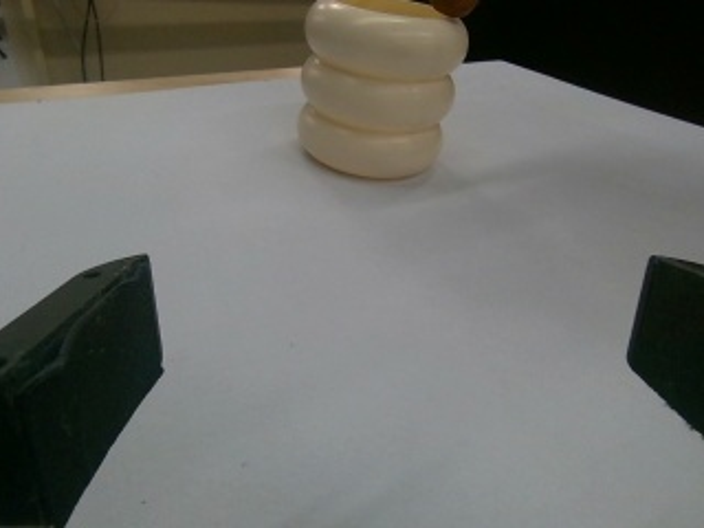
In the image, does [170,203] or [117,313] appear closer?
[117,313]

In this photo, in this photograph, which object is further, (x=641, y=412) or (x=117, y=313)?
(x=641, y=412)

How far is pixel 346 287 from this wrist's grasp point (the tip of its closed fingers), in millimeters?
114

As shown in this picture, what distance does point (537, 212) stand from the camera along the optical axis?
1.038 ft

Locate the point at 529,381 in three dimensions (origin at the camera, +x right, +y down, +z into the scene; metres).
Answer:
(0.071, 0.047, 0.192)

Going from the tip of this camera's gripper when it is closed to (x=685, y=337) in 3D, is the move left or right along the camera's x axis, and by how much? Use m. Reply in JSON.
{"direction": "right", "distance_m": 0.048}

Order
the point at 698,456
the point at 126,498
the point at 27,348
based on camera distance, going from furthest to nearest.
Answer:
the point at 698,456 → the point at 126,498 → the point at 27,348

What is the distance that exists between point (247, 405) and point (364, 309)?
71 mm

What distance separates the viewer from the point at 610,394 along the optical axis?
0.631 ft

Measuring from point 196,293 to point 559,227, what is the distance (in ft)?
0.730

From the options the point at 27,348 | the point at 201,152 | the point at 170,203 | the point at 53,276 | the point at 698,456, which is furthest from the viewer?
the point at 201,152

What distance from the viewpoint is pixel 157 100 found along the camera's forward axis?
393mm

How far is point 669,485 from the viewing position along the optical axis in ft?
0.532

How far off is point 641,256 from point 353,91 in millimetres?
199

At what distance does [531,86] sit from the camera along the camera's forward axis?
575 millimetres

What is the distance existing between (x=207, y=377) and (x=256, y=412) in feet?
0.077

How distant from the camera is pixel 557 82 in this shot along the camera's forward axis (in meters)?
0.608

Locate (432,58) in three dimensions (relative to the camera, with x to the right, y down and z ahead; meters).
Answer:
(0.047, -0.120, 0.279)

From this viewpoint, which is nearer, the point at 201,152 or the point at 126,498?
the point at 126,498

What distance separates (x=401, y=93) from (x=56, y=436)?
26.7 cm

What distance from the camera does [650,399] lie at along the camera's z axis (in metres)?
0.193

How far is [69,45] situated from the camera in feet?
4.254

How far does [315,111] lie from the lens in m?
0.315

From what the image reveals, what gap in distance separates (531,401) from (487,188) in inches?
7.36

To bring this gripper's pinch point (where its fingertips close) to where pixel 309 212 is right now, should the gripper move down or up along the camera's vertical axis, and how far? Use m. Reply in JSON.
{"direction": "up", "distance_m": 0.032}

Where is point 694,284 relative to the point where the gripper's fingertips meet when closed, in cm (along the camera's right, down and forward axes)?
(4.9, 0.1, -3.2)

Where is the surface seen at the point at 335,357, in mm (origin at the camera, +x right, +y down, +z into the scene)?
(-7, 37, 188)
